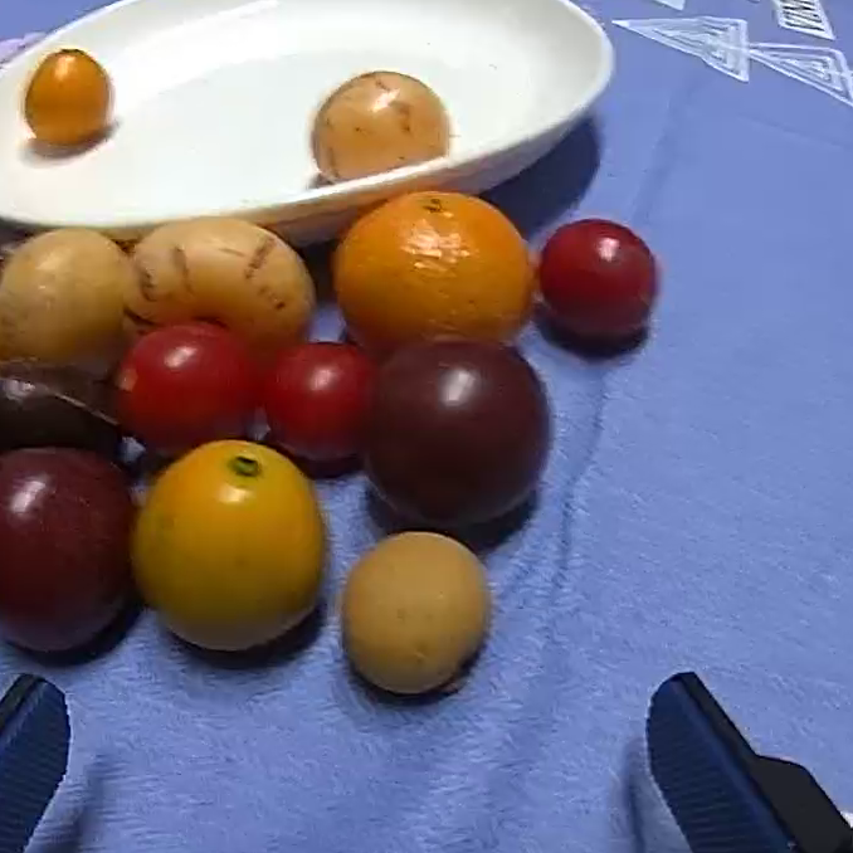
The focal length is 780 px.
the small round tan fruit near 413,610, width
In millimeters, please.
25 mm
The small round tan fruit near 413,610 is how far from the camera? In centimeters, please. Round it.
13 cm
